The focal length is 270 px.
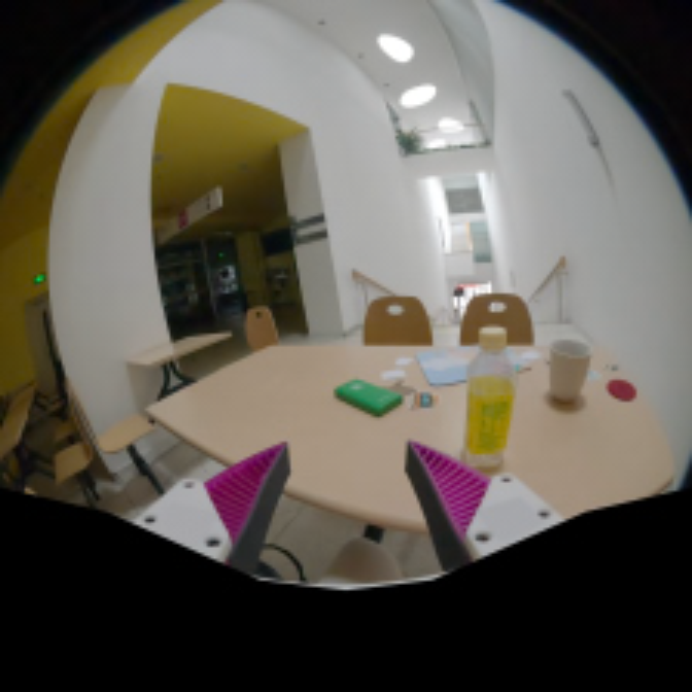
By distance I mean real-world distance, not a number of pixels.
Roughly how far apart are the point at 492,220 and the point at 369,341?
7.587 m

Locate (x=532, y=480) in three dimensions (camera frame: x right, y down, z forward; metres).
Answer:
(0.227, 0.165, 0.236)

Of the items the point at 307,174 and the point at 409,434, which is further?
the point at 307,174

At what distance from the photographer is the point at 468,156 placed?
18.552ft

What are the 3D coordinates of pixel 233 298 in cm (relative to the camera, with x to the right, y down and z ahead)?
(-372.0, -153.7, 828.0)

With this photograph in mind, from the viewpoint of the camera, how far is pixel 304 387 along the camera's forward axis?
2.078 ft

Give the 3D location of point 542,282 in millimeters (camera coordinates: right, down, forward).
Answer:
(3455, -1097, 3746)

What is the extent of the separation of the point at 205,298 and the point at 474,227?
28.278ft

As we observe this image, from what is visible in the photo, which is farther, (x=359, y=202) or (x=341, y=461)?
(x=359, y=202)

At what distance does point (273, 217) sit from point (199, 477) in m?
7.801

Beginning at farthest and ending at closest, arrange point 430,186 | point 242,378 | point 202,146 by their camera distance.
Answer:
point 430,186 → point 202,146 → point 242,378

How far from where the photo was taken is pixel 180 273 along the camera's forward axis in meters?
6.765

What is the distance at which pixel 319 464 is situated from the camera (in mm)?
359

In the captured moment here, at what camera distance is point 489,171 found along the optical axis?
5818 mm

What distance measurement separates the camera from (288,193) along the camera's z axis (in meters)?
3.508

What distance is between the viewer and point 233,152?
2.996 m

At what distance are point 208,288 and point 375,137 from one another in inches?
253.74

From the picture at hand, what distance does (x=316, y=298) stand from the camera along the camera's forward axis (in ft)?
13.007

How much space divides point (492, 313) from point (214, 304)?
8263 mm

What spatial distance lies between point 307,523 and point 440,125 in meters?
9.030

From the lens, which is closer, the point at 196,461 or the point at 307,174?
the point at 196,461

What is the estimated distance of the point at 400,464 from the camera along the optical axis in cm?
33.4

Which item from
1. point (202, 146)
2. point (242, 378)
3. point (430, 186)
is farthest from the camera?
point (430, 186)
